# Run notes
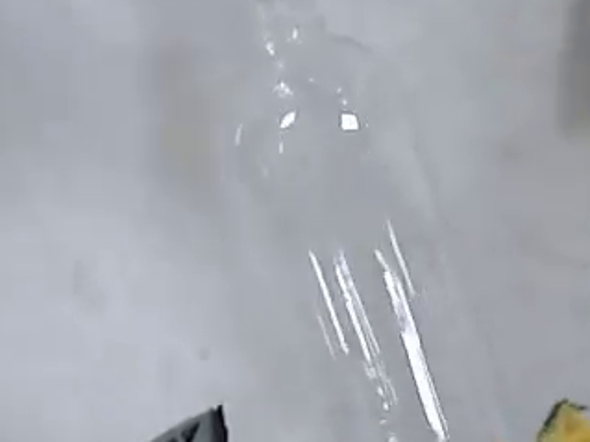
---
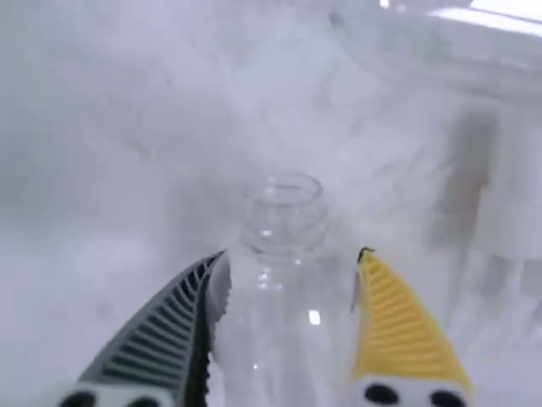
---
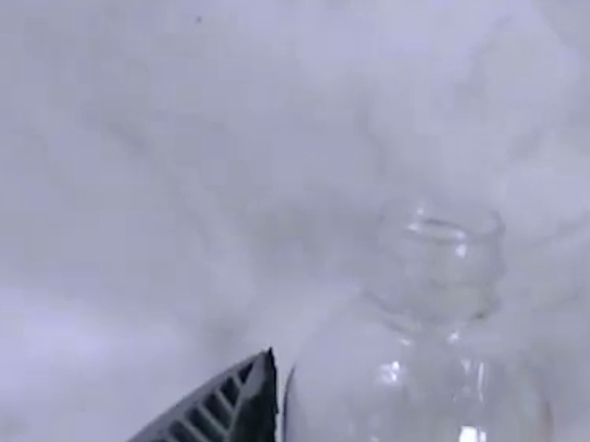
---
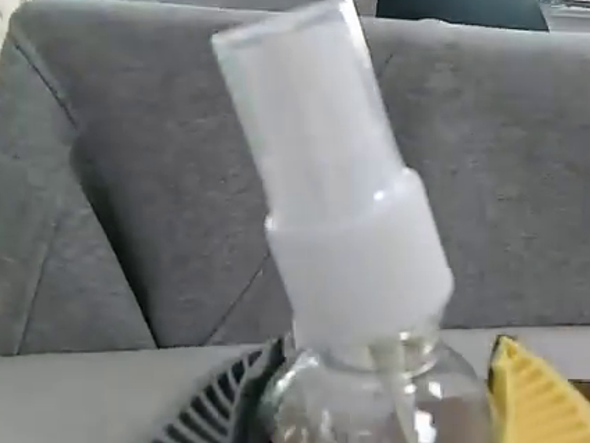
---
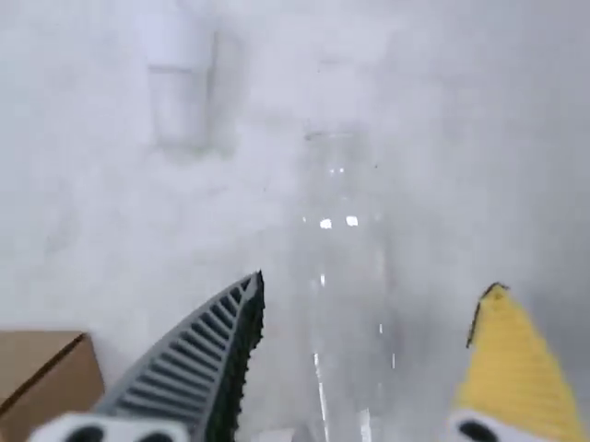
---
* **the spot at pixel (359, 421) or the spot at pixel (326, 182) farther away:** the spot at pixel (359, 421)
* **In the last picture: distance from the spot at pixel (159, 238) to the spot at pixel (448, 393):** 133 millimeters
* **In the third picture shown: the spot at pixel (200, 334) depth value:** 131 millimeters
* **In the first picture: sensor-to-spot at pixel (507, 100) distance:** 191 millimeters
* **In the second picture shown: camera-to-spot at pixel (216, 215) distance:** 125 millimeters
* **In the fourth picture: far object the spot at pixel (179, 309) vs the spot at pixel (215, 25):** the spot at pixel (179, 309)
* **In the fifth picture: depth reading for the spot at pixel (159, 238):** 168 millimeters
